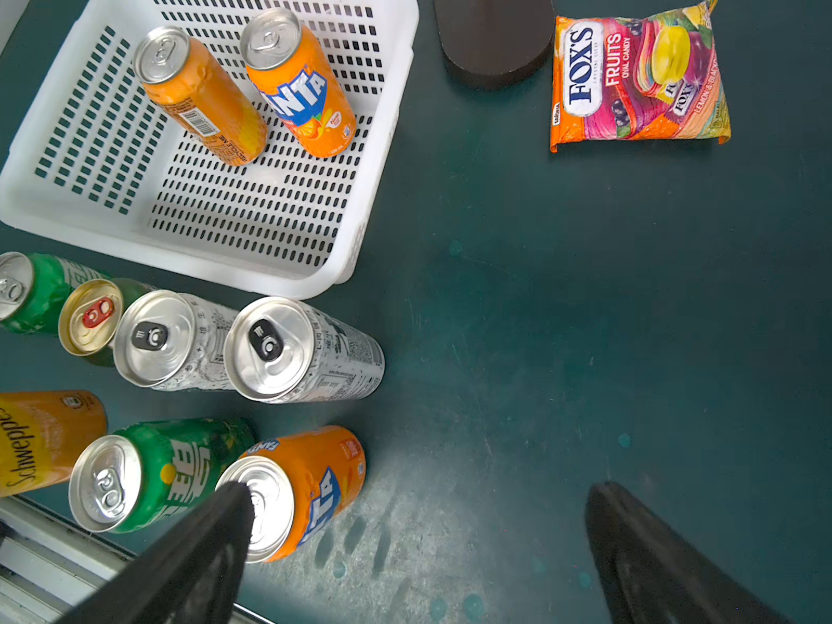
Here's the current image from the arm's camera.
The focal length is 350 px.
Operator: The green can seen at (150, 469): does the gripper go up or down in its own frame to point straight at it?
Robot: Shift down.
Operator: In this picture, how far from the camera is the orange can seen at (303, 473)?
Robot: 0.217 metres.
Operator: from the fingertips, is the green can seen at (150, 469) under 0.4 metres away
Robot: yes
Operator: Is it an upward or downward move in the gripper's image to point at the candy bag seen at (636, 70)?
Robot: Up in the wrist-cam view.
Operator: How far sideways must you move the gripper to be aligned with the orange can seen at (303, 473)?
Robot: From here, 0.068 metres to the left.
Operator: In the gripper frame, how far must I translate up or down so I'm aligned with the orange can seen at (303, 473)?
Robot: Move the gripper 0.096 metres down.
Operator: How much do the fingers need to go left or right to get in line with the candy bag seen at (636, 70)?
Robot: Roughly 0.205 metres to the right.
